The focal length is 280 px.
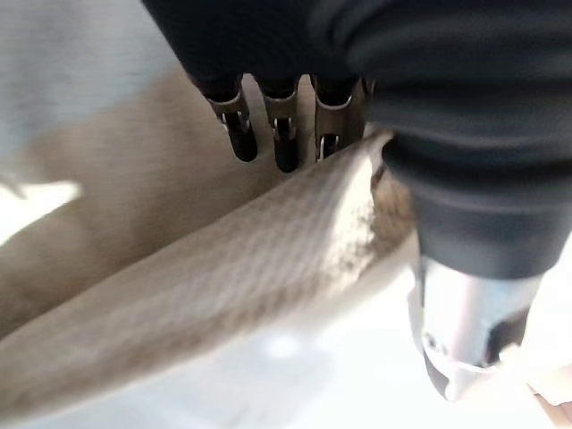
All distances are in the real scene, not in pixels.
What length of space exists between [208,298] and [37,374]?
86 millimetres

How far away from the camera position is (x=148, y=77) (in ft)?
0.475

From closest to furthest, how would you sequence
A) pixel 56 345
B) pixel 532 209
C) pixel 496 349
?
pixel 532 209, pixel 496 349, pixel 56 345

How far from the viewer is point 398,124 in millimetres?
57

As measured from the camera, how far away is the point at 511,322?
72 millimetres

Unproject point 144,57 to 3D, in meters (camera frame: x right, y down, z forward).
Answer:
(-0.075, -0.088, 0.142)

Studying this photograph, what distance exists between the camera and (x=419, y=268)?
0.294 feet

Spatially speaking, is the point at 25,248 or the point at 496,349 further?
the point at 25,248

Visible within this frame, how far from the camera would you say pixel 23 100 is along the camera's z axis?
13.3 centimetres

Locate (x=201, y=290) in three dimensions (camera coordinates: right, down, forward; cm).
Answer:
(-3.4, 2.2, 10.4)

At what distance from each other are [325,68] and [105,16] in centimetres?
13.5

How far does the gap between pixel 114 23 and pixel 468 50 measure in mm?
164

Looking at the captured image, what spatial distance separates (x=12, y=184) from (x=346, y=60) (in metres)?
0.169

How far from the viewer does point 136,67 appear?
0.142m

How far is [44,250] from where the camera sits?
143 millimetres

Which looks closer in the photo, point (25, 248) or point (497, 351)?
point (497, 351)

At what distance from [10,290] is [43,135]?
80 millimetres

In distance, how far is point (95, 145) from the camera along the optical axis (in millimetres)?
144

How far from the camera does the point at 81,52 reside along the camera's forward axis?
135 millimetres

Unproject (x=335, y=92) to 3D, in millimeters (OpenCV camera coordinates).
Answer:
(16, -51, 103)

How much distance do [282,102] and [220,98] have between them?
0.089ft

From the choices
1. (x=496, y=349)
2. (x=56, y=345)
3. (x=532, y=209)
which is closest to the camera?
(x=532, y=209)

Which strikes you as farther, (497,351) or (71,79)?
(71,79)
